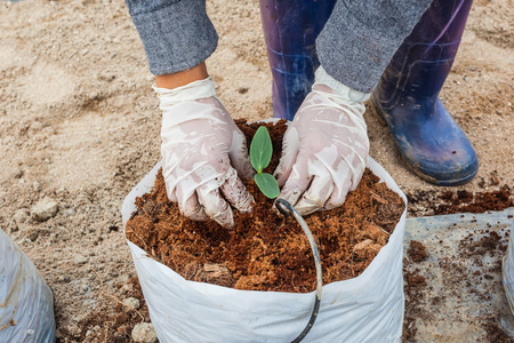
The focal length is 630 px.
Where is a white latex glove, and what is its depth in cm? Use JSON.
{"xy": [202, 153], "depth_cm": 76.6}
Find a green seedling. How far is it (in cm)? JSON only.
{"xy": [263, 162], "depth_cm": 76.4}
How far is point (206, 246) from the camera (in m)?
0.744
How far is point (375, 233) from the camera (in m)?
0.731
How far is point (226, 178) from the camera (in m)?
0.763
